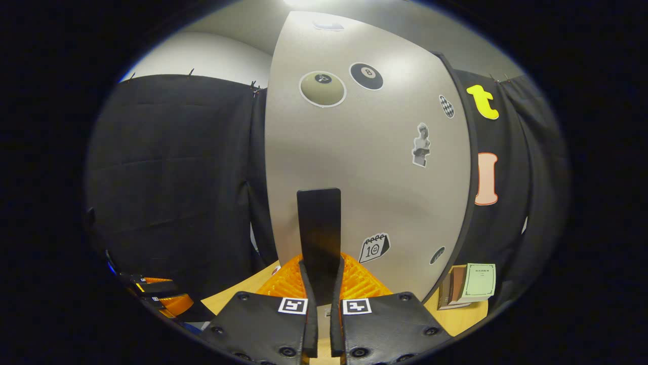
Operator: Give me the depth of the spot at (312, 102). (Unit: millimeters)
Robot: I'd estimate 140 millimeters.
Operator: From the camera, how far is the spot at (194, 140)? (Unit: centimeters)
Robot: The camera is 73.4 centimeters from the spot at (194, 140).
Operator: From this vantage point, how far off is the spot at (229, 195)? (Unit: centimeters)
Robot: 92.4 centimeters, roughly.
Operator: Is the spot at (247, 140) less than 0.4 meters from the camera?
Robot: No.
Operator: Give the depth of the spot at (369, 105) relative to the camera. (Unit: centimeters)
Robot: 15.4 centimeters or so.
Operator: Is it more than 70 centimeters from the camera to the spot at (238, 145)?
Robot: Yes.
